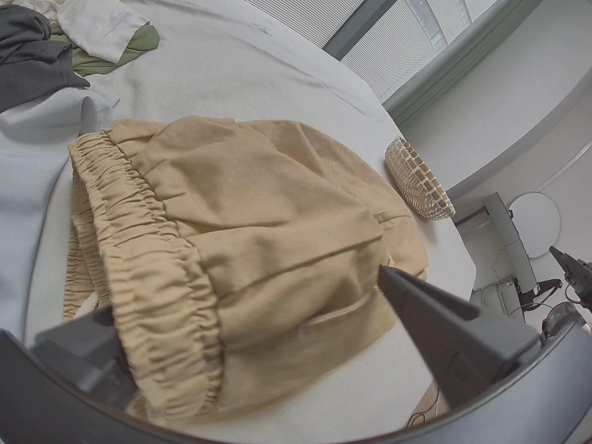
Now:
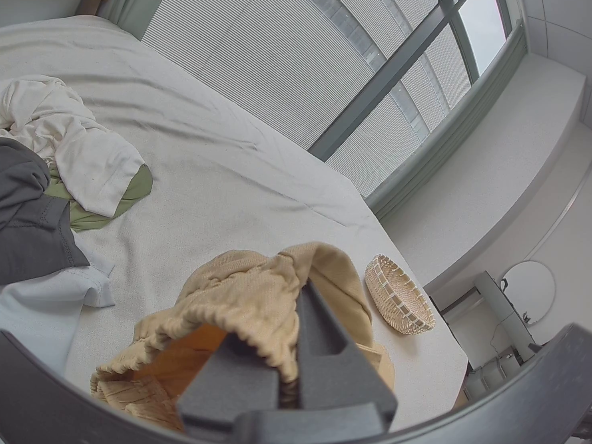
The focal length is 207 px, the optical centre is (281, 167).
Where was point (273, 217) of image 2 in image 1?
[290, 85]
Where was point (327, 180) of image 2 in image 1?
[343, 72]
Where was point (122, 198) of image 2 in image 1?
[128, 46]
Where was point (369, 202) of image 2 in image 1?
[385, 107]
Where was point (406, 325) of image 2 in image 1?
[429, 205]
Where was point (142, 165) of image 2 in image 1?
[148, 23]
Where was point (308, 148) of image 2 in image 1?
[320, 47]
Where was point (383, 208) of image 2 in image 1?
[399, 115]
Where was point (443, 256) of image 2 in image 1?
[457, 169]
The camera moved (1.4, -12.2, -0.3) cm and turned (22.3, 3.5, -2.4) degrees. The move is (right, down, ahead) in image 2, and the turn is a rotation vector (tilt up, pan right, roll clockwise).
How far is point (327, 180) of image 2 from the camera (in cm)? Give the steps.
Match in image 1: (343, 72)
Lens distortion: too large to triangulate
Depth ≈ 113.9 cm
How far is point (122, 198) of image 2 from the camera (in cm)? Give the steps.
Match in image 1: (128, 46)
Lens distortion: too large to triangulate
Depth ≈ 24.8 cm
